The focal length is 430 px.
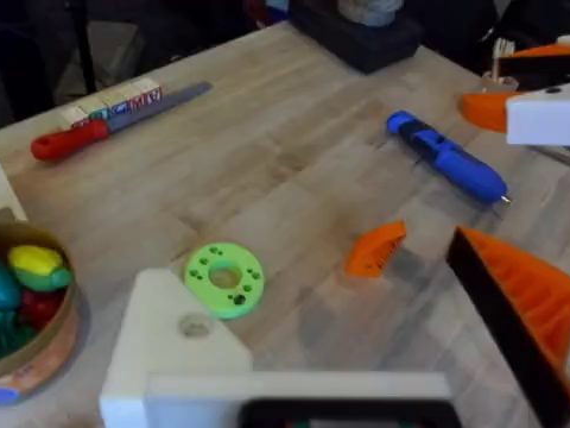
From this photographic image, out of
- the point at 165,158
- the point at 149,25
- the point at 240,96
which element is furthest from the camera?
the point at 149,25

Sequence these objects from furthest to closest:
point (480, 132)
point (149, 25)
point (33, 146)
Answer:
point (149, 25) > point (480, 132) > point (33, 146)

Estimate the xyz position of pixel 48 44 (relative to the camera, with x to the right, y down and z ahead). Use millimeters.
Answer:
(-1221, -873, 2148)

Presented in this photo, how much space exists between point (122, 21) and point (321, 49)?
1.997 meters

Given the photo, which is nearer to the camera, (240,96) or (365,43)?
(240,96)

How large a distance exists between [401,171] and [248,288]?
0.331 m

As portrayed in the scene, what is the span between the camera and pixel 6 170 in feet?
1.731

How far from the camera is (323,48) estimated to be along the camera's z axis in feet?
2.859

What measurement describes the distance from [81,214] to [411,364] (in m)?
0.416

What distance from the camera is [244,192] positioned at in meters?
0.585

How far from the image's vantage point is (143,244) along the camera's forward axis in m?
0.500

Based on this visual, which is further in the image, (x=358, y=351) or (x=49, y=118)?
(x=49, y=118)

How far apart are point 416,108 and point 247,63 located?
12.35 inches

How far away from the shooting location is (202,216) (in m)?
0.544

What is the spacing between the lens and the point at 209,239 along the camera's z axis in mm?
523

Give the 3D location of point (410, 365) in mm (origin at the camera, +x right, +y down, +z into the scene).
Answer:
(133, 161, 471)

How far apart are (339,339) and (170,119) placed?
405 mm

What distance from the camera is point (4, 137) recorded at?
0.563 metres

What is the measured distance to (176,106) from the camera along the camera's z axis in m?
0.672

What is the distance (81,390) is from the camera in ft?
1.266

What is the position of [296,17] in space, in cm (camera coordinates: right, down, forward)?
(2.2, -40.0, 88.9)

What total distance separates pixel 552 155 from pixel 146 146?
2.218 ft

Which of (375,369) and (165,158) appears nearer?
(375,369)
